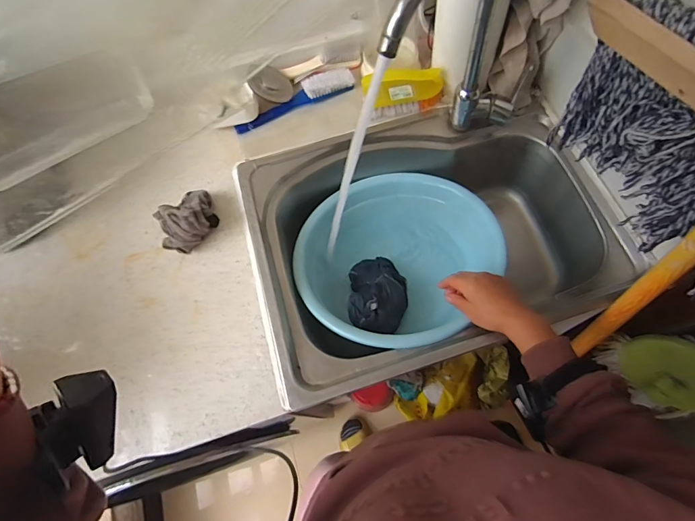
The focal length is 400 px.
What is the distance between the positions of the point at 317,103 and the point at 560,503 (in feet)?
2.287

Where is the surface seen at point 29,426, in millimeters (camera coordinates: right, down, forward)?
(-193, 102, 261)

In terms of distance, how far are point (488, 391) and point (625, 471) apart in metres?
0.871

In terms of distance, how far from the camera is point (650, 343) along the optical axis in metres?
0.591

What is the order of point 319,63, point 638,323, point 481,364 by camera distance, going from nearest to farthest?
1. point 638,323
2. point 319,63
3. point 481,364

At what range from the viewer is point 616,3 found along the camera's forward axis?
1.154 ft

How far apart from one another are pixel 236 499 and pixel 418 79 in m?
2.085

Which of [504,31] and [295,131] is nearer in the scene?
[504,31]

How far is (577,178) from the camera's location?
625 millimetres

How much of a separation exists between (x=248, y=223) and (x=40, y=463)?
17.32 inches

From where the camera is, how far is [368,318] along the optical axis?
63.2 cm

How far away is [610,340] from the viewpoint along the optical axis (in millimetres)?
669

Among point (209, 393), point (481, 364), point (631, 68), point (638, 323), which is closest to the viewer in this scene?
point (631, 68)

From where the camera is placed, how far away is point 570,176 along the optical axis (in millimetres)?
633

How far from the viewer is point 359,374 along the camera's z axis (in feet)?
1.815

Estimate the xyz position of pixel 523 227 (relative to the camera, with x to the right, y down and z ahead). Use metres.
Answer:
(0.354, -0.065, 0.763)

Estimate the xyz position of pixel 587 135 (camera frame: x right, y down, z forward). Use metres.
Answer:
(0.318, -0.166, 0.497)

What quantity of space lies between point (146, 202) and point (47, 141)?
0.353 metres

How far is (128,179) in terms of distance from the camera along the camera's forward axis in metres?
0.715

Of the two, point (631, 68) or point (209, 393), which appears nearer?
point (631, 68)

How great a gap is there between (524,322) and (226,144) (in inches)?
22.49

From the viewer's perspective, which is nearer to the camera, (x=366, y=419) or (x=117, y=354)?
(x=117, y=354)

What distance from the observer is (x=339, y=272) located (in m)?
0.764
